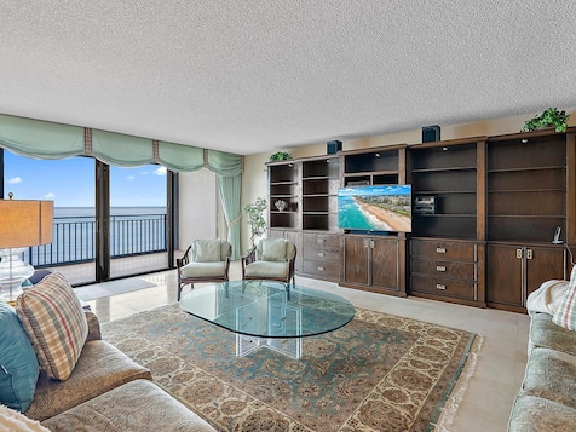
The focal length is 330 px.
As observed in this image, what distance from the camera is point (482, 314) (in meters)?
3.65

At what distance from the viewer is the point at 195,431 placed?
1195mm

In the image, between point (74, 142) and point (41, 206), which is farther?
point (74, 142)

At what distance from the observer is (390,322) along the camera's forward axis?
333 centimetres

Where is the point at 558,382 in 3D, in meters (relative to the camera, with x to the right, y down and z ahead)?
(1.24, 0.77, 1.51)

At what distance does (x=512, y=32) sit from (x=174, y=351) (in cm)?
331

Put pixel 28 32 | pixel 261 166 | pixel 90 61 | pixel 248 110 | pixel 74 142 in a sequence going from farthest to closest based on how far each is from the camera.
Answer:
pixel 261 166, pixel 74 142, pixel 248 110, pixel 90 61, pixel 28 32

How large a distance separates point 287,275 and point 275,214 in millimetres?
2127

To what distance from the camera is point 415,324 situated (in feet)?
10.7

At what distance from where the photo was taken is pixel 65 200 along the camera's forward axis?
17.0ft

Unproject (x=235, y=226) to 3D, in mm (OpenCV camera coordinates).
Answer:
(-1097, 224, 6754)

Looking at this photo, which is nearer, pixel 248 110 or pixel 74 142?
pixel 248 110

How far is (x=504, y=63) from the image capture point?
2441mm

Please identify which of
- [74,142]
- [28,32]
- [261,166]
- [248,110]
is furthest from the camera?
[261,166]

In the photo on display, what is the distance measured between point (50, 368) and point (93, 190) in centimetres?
408

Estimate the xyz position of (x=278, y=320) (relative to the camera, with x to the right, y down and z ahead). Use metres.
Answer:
(-0.07, 0.81, 2.56)

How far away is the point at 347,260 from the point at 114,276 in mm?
3756

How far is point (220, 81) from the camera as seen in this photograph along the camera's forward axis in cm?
278

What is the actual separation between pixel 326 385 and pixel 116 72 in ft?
9.32

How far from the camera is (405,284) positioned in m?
4.34

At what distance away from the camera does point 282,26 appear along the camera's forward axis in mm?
1943

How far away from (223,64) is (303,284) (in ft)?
11.1

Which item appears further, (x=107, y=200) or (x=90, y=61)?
(x=107, y=200)
